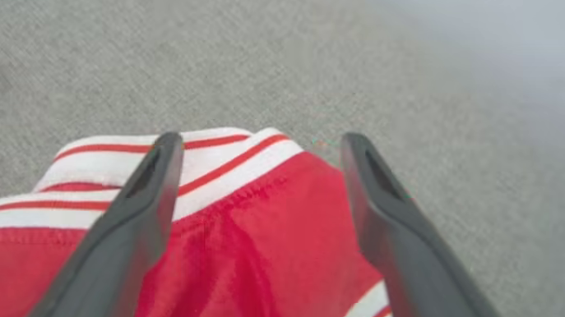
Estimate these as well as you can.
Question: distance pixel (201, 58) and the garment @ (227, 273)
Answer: 0.117 meters.

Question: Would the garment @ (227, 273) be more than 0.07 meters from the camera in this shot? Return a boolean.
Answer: True

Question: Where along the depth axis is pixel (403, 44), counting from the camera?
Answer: 0.255 meters.

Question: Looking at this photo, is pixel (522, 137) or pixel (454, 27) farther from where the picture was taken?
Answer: Pixel (454, 27).

